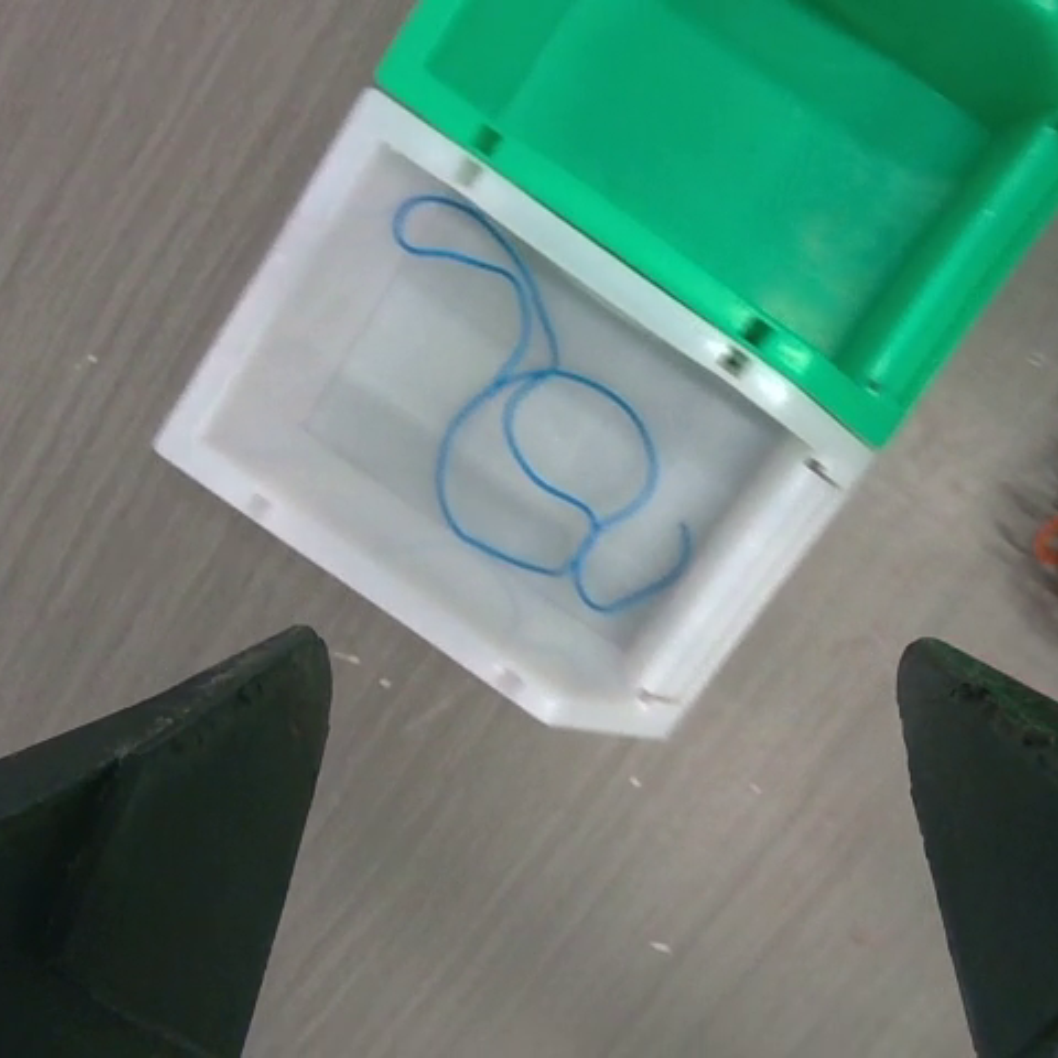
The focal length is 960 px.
In a list sorted by increasing x-coordinate, would an object exactly at the image centre come before or after the white bin at column 369, row 331?
1. after 2. before

1

Which border of the frame, left or right, lies nearest the green bin at column 816, row 155?
1. left 2. right

2

